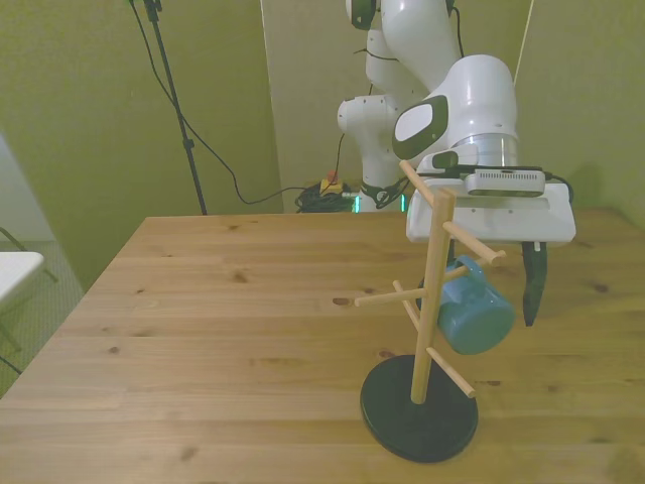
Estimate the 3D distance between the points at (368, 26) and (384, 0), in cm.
6.8
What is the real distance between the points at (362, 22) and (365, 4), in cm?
4.2
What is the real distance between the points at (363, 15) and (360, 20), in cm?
1.3
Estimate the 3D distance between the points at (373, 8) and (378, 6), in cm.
1.7
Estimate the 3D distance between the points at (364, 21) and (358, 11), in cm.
2.3
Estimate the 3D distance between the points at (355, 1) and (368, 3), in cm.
3.6
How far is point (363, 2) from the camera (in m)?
0.765
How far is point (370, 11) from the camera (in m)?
0.770
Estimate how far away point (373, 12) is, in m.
0.764
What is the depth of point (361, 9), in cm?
77.7
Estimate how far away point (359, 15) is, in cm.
79.1
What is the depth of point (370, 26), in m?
0.812
